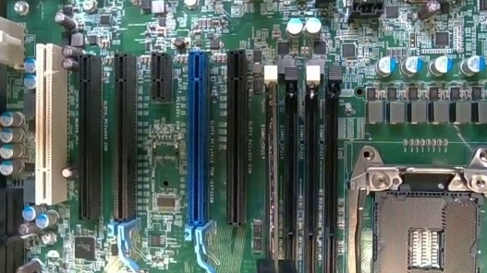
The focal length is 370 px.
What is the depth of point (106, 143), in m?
0.203
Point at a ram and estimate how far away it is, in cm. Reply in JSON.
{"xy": [271, 165], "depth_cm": 18.9}
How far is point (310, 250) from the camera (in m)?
0.188
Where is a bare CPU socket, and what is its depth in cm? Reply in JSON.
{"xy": [428, 230], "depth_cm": 18.3}
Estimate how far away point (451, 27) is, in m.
0.182
